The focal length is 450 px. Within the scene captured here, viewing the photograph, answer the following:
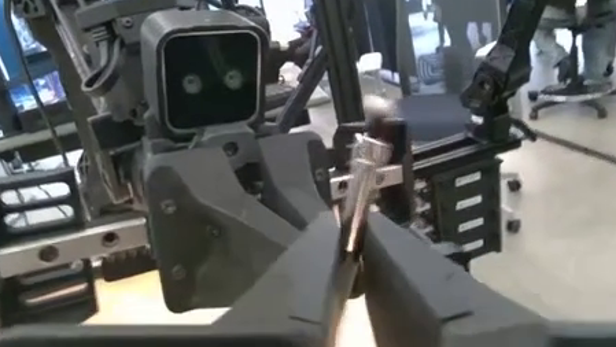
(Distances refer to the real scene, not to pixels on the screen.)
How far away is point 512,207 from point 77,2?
2.127 m

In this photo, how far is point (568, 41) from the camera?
309.6 centimetres

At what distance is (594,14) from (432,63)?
152.1 centimetres

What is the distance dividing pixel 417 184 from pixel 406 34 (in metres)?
1.830

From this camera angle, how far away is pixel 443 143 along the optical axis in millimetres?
777

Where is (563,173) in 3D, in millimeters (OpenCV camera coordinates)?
(1329, -1, 2324)

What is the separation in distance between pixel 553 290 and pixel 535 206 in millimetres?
605

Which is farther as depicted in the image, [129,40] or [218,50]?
[129,40]

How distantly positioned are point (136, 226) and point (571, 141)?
9.717 ft

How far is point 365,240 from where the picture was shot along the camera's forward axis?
98 millimetres

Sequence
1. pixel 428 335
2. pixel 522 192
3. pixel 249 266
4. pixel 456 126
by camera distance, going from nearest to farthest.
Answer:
pixel 428 335 → pixel 249 266 → pixel 456 126 → pixel 522 192

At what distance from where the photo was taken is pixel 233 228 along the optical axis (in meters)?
0.147

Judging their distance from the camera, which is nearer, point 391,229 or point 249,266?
point 391,229

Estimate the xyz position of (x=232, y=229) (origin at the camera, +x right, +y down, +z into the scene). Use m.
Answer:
(-0.025, 0.018, 0.147)

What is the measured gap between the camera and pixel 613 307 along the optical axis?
1.466m

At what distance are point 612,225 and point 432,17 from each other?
1230 millimetres

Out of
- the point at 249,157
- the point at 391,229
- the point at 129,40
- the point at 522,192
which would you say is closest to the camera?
the point at 391,229

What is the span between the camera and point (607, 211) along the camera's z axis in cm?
193.2

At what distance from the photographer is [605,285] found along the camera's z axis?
1.553m

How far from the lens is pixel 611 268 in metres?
1.628

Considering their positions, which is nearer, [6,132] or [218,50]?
[218,50]

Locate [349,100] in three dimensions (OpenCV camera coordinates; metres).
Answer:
(0.059, -0.105, 0.638)

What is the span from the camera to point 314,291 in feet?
0.223
